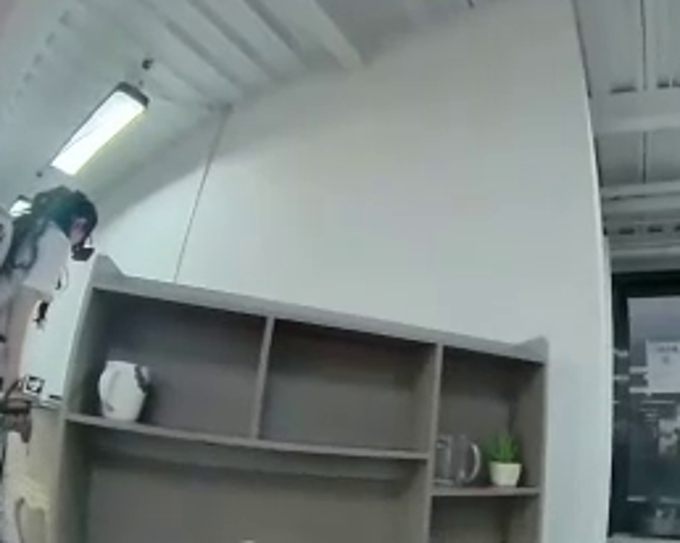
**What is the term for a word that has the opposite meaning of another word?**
A word with the opposite meaning of another is called an antonym.

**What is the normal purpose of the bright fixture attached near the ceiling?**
Lighting the room.

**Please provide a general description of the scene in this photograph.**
The photograph shows an indoor space with pale walls and a white ribbed ceiling, viewed at a tilt. A shelving unit with several compartments stands against the wall and holds a few household items. A bright light fixture hangs at the upper left, and a dark-framed glass pane is visible at the right.

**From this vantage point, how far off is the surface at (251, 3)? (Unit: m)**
1.88

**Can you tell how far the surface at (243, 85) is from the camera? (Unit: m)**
2.39

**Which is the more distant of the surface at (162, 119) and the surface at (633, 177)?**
surface at (162, 119)

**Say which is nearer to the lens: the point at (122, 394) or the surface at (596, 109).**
point at (122, 394)

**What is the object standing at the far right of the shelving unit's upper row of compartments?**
It is a small green plant in a white pot.

